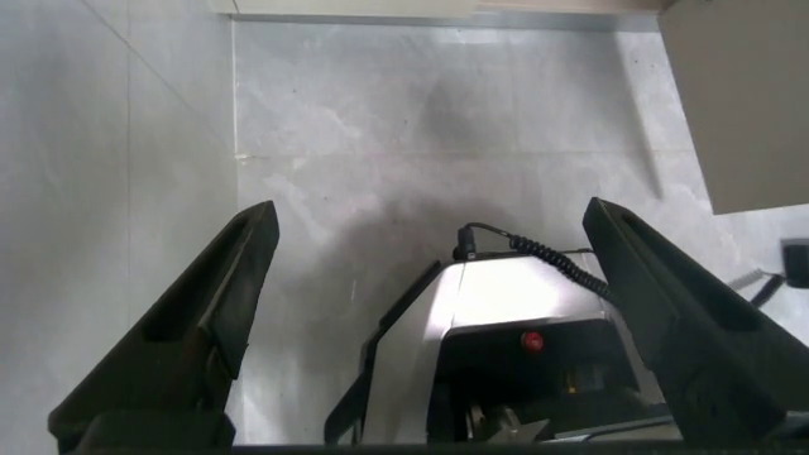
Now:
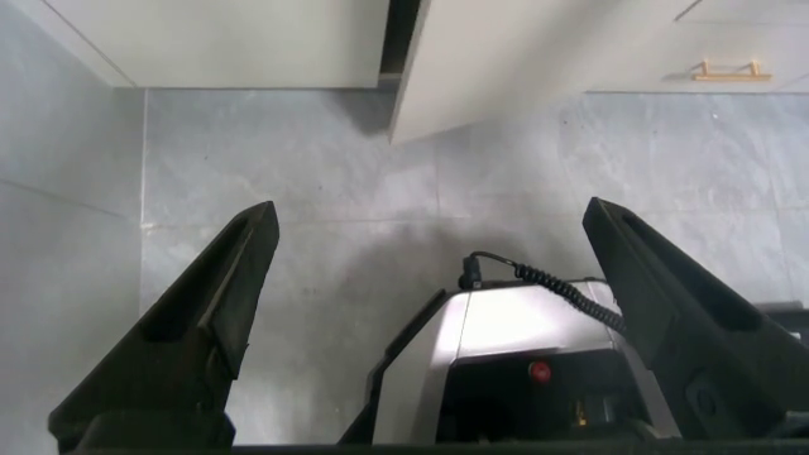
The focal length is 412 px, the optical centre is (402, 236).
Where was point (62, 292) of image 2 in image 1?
[197, 206]
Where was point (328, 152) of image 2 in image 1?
[411, 86]
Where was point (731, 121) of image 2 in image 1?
hidden
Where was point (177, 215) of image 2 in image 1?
[270, 146]
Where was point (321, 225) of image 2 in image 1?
[408, 158]
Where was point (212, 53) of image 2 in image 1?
out of view
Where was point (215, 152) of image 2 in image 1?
[303, 85]
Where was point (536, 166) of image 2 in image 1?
[608, 104]
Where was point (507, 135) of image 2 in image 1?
[581, 73]
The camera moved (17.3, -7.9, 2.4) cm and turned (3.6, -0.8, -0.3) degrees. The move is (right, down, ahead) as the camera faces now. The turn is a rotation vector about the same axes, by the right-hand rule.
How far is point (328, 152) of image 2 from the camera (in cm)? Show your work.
Match in image 1: (411, 86)
Lens distortion: small
Corrected for the turn = (411, 86) rotated by (-3.6, 0.8, 0.3) degrees = (417, 115)
Disparity in x = 417 − 328 = 89 px
Pixels from centre = 417 − 402 = 15 px
Depth = (focal length × move right − pixels from centre × move ahead) ÷ disparity = (412 × 17.3 − 15 × 2.4) ÷ 89 = (7127.6 − 36) ÷ 89 = 7091.6 ÷ 89 = 79.7 cm
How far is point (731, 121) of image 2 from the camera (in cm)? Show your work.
Match in image 1: hidden, so can't triangulate
Depth by eye ≈ 92.0 cm
